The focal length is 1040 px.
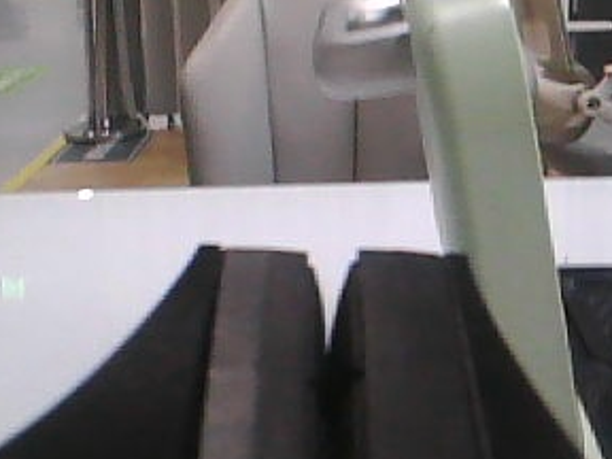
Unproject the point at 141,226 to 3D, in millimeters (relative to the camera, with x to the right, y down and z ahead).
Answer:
(-134, -3, 861)

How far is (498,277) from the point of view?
33.5cm

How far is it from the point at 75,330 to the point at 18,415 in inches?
4.10

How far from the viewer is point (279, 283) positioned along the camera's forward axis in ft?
0.359

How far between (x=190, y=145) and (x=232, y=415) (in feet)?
4.398

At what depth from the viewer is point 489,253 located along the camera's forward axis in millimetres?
333

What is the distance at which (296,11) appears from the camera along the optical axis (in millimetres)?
1448

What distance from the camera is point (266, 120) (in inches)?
57.34

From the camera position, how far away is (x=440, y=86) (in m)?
0.325

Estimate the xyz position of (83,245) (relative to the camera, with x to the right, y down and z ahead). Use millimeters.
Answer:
(-172, 11, 825)

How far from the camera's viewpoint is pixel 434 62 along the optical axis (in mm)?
325

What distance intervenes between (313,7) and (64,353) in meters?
0.902

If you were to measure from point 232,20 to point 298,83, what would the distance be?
0.433 feet

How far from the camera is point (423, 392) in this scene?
9.1cm

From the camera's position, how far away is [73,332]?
68.2 cm

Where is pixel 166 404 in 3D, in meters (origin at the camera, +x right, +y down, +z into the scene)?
(-0.011, 0.014, 0.087)

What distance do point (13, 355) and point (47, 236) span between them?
204 mm

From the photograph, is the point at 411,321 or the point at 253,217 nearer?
the point at 411,321

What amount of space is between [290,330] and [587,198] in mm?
818
